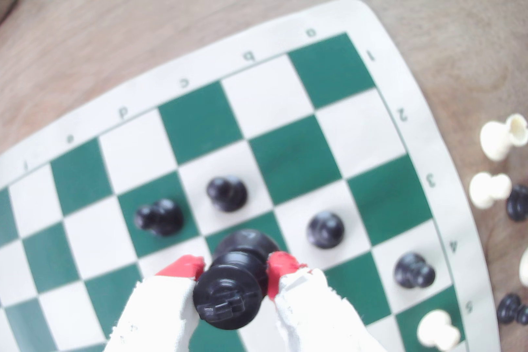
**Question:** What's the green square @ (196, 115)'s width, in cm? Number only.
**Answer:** 3.5

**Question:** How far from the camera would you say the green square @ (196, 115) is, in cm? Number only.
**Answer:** 20.7

